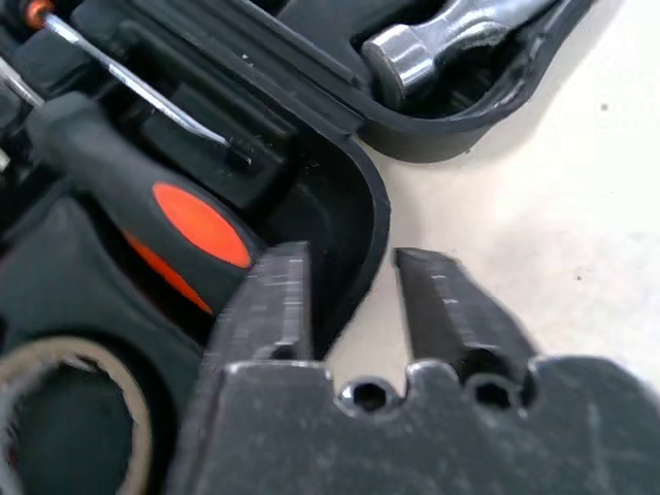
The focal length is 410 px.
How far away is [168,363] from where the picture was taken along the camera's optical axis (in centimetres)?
9.0

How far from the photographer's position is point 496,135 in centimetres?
12.7

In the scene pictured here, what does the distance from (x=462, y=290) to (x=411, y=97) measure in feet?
0.239

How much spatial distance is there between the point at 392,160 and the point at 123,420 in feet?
0.344

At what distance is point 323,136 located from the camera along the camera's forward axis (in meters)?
0.116

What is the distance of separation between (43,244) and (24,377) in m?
0.044

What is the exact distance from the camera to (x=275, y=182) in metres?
0.106

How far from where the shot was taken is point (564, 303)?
0.382ft

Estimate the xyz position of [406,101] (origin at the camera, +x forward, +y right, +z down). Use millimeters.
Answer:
(122, 24, -44)

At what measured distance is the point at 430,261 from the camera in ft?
0.273

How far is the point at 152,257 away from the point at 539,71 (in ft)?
0.397

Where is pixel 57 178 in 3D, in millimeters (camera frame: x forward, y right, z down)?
(116, -77, -20)

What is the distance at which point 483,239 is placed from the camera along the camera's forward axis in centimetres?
12.1

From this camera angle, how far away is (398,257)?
10.6cm

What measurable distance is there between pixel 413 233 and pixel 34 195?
4.51 inches

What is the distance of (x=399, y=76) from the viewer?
118 mm

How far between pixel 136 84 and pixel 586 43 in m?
0.145

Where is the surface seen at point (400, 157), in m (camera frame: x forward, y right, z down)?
(0.129, 0.024, -0.028)
